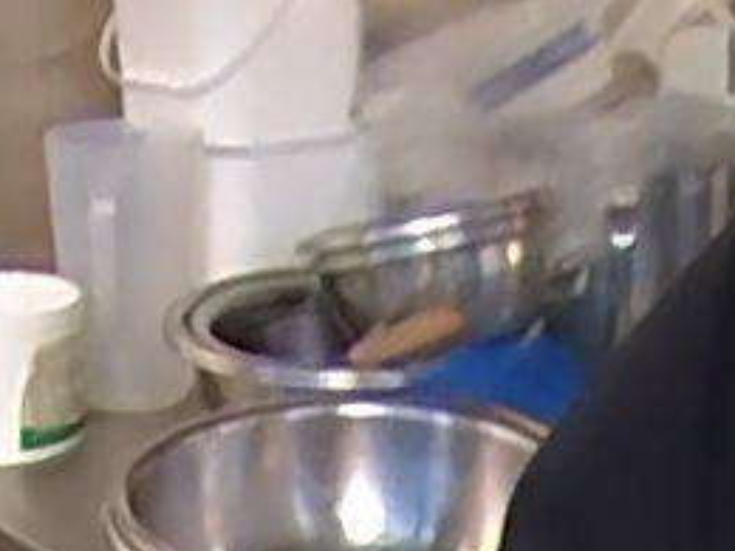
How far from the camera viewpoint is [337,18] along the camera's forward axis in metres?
1.594

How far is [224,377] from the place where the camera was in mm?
1259

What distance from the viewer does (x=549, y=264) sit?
52.97 inches

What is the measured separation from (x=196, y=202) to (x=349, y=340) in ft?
0.842

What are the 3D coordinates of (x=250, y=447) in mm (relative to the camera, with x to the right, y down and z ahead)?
(-75, 110, 1083)

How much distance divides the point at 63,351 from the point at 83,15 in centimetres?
56.6

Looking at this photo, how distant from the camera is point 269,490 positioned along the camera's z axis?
3.552ft

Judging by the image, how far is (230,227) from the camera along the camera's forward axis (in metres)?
1.490

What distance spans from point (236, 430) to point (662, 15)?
101.5cm

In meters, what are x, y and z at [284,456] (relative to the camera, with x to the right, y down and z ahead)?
(-0.053, 0.116, 1.087)

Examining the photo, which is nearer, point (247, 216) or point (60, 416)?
point (60, 416)

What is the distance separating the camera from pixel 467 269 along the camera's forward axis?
126.8 cm

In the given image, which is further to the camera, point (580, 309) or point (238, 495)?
point (580, 309)

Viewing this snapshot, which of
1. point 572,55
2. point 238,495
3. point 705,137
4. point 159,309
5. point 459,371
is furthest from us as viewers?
point 572,55

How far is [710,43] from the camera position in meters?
1.948

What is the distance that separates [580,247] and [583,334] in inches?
2.92

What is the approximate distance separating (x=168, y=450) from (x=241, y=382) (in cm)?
21.8

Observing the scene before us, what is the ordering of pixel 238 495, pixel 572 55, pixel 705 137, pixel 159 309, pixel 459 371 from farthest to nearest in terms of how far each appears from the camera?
pixel 572 55, pixel 705 137, pixel 159 309, pixel 459 371, pixel 238 495

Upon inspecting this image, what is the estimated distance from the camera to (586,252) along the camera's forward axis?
1374 millimetres

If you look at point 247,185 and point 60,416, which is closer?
point 60,416

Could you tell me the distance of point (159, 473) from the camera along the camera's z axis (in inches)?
40.69

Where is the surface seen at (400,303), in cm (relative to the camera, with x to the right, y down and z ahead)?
(2.4, 2.1, 129.0)

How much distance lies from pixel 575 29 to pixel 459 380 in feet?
2.216
